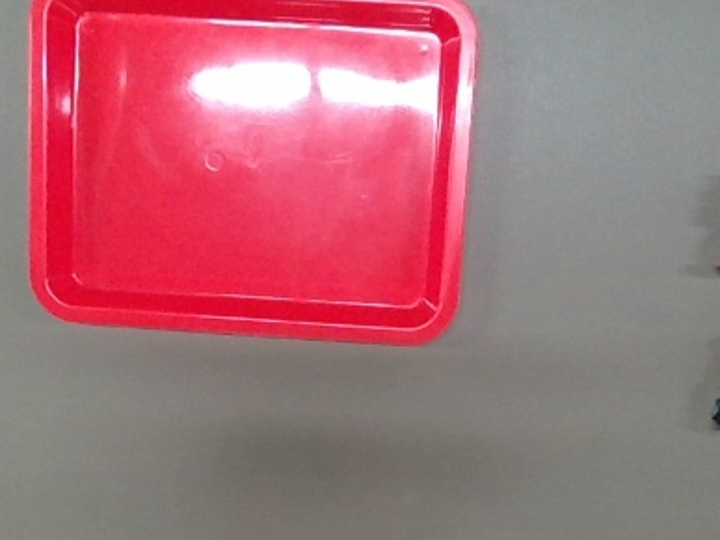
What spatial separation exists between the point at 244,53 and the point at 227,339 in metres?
0.23

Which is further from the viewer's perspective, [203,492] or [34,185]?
[203,492]

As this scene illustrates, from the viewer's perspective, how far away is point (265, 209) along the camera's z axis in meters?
0.58

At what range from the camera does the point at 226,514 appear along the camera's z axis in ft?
1.98

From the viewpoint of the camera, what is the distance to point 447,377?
58.9cm

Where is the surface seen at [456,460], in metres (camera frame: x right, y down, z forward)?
(0.080, 0.159, 0.596)

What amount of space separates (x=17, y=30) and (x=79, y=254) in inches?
7.10

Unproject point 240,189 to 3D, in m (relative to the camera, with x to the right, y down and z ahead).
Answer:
(-0.095, -0.064, 0.575)

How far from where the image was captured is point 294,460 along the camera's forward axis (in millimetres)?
598

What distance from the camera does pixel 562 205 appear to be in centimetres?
57.4

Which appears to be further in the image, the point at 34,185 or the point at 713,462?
the point at 713,462

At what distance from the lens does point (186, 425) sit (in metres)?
0.60

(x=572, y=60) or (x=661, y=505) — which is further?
(x=661, y=505)

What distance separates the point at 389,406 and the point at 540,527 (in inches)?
6.50

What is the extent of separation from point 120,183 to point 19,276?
0.12 meters

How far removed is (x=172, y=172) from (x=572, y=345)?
0.35 metres

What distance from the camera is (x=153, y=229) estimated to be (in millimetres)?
579

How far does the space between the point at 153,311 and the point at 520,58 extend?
34.6cm

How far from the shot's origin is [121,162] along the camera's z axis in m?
0.57

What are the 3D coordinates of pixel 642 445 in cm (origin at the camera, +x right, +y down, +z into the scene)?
(23.4, 14.6, 59.4)

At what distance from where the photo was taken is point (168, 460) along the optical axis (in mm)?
599
